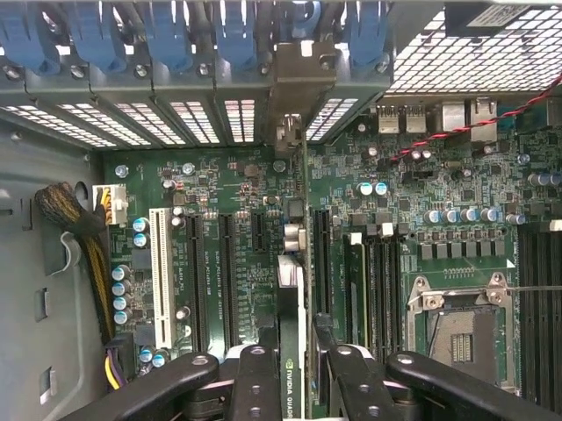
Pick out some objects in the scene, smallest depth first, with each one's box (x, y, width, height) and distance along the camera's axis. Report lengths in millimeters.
blue plastic clip: [63, 2, 63, 72], 97 mm
blue plastic clip: [0, 2, 61, 74], 98 mm
blue plastic clip: [139, 2, 54, 71], 101 mm
blue plastic clip: [214, 1, 43, 69], 102 mm
blue plastic clip: [345, 2, 42, 65], 104 mm
black power cable bundle: [34, 182, 80, 162], 151 mm
red wire: [391, 74, 171, 87], 176 mm
white PCI slot: [149, 208, 28, 141], 211 mm
cylindrical capacitor: [113, 309, 19, 16], 212 mm
cylindrical capacitor: [112, 280, 20, 16], 213 mm
cylindrical capacitor: [112, 265, 19, 17], 213 mm
cylindrical capacitor: [133, 218, 16, 14], 214 mm
black PCIe slot: [185, 215, 24, 137], 220 mm
black PCIe slot: [219, 214, 21, 135], 222 mm
black PCIe slot: [313, 210, 19, 104], 225 mm
cylindrical capacitor: [357, 182, 16, 14], 226 mm
cylindrical capacitor: [423, 210, 17, 14], 231 mm
cylindrical capacitor: [460, 209, 18, 13], 232 mm
cylindrical capacitor: [480, 208, 18, 14], 234 mm
cylindrical capacitor: [506, 214, 20, 11], 237 mm

